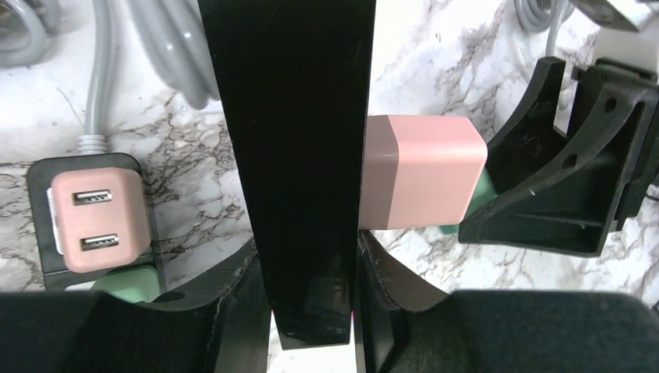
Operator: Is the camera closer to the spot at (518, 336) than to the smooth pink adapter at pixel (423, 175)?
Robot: Yes.
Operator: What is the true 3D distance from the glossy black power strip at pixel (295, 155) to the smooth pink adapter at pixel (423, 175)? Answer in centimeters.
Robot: 5.5 cm.
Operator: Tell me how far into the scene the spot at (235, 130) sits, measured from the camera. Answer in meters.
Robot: 0.070 m.
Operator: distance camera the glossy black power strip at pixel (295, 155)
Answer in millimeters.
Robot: 77 mm.
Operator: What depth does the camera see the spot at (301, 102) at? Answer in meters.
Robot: 0.068 m.
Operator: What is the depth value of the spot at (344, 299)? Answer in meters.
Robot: 0.118 m.
